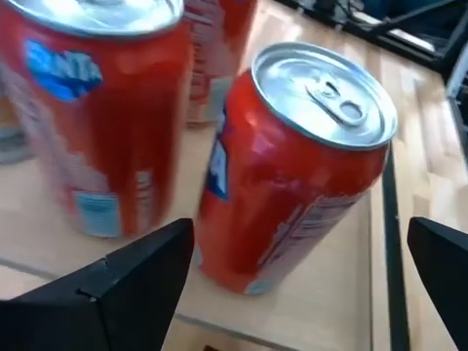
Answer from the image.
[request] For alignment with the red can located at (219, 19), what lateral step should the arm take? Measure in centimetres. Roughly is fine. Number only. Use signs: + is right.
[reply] -4
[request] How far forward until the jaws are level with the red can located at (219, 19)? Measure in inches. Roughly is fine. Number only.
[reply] 4
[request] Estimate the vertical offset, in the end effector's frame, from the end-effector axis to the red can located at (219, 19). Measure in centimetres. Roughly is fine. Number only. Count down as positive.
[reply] -8
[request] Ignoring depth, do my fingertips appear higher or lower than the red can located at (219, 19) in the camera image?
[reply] lower
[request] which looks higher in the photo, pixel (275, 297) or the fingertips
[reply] the fingertips
